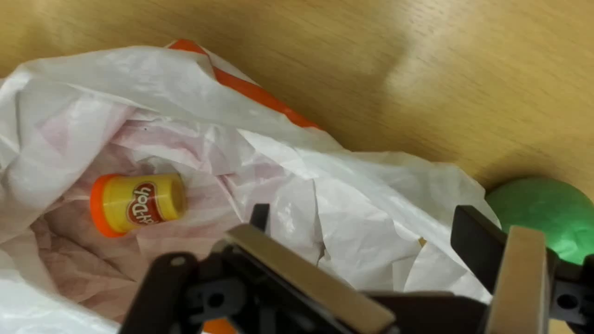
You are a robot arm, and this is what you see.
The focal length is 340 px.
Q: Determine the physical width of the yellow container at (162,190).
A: Close to 1.6in.
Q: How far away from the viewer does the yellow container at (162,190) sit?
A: The depth is 10.2in.
